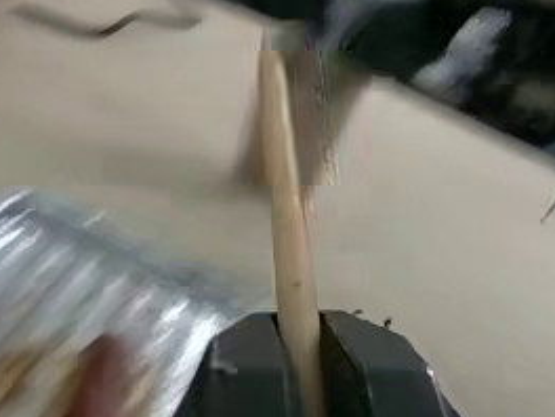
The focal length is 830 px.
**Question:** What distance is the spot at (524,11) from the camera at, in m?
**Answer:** 0.350

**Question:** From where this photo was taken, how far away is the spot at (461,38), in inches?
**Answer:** 14.6

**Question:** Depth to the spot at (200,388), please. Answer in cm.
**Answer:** 7.4

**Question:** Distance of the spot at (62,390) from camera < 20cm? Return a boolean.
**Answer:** False

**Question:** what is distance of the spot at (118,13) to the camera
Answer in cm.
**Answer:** 63.7

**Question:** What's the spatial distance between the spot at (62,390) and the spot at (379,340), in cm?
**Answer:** 18.5

